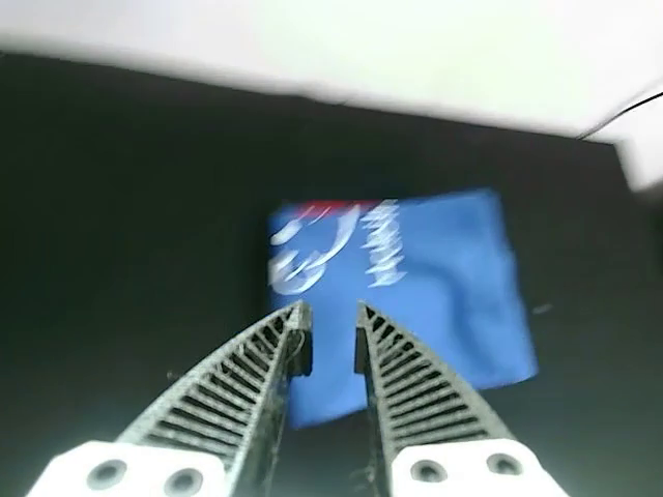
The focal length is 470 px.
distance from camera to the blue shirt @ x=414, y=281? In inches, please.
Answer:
about 14.4 inches
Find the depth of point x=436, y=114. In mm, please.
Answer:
about 519 millimetres
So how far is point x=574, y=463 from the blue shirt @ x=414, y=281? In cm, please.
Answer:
about 21.3 centimetres
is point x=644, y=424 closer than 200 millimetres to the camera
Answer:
no
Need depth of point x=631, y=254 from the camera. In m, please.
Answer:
about 0.502 metres
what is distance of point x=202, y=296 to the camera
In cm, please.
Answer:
about 37.8 centimetres
